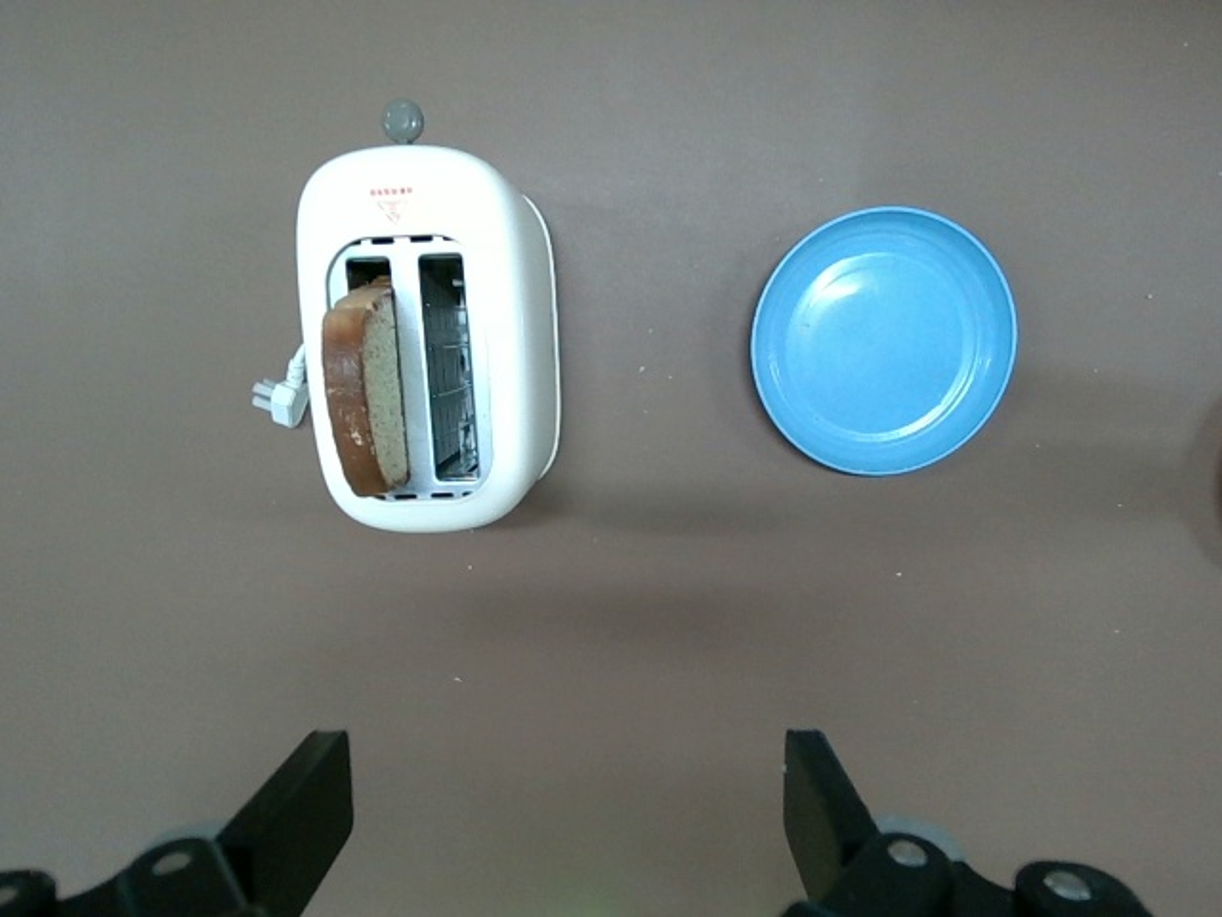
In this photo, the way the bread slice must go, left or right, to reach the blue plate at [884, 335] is right.
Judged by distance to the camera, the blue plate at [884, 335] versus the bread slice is farther.
